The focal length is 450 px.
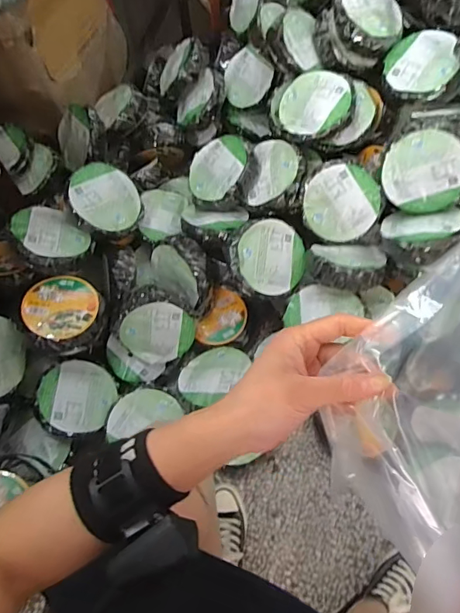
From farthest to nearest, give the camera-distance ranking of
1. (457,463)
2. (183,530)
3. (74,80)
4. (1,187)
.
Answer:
1. (74,80)
2. (1,187)
3. (457,463)
4. (183,530)

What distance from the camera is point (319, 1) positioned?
106.0 cm

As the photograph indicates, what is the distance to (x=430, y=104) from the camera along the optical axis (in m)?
0.96

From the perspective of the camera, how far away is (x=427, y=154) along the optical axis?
0.84 metres

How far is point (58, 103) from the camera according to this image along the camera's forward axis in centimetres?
109.9

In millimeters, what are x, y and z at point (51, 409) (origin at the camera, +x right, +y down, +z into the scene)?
(-345, 199, 882)

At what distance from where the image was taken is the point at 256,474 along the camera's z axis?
2.974 feet

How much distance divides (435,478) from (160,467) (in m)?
0.73

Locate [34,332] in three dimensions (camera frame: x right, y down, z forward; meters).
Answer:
(-0.367, 0.049, 0.855)

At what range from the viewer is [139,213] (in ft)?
3.28

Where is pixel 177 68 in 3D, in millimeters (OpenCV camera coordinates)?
(-135, -612, 1170)

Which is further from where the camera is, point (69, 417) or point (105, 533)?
point (69, 417)

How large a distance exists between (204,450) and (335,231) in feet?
2.28

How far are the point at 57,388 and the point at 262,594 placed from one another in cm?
56.2

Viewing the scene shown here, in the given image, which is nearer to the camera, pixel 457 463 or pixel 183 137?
pixel 457 463

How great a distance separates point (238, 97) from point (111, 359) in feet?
2.42

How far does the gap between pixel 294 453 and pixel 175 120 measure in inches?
35.48

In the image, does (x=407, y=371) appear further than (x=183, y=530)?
Yes

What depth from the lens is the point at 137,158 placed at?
46.05 inches

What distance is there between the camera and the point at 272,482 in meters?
0.90

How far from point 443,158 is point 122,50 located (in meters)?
0.94

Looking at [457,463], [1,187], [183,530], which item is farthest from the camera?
[1,187]

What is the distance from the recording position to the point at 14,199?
3.265 feet
